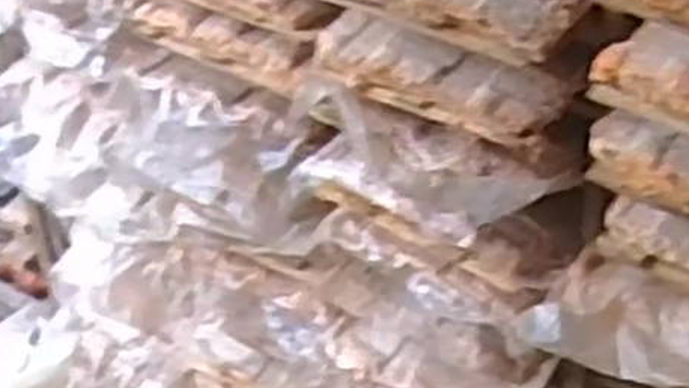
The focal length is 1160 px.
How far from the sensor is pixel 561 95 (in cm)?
93.5

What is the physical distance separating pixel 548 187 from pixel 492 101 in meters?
0.091

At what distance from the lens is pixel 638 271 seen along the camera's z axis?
3.142ft

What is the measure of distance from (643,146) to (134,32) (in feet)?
1.842

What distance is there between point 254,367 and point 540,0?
2.438 feet

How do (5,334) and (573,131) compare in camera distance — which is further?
(5,334)

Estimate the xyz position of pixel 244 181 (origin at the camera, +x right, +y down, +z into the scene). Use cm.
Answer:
(-10.3, -1.4, 121.4)

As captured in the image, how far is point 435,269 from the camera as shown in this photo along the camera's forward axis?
1103 millimetres

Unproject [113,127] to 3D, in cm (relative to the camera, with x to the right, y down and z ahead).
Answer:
(-26.1, -7.7, 133.6)

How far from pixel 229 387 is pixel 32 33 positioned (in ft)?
1.665

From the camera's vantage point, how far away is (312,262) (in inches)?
48.29

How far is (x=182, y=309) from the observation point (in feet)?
4.822

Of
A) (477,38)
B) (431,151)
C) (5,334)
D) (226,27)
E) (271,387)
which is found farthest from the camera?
(5,334)

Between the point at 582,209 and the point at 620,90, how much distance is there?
0.231m

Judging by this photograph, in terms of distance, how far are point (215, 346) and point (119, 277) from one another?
0.159 m

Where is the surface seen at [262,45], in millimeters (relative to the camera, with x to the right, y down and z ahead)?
(-78, -142, 1107)

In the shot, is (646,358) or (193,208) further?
(193,208)

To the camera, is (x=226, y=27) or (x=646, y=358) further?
(x=226, y=27)

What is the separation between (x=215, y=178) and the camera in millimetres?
1226

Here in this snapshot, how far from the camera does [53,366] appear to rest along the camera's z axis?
171.5 centimetres

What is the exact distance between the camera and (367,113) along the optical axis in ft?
3.328

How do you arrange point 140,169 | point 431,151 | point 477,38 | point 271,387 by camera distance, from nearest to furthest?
point 477,38 → point 431,151 → point 140,169 → point 271,387

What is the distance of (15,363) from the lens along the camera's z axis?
5.828ft
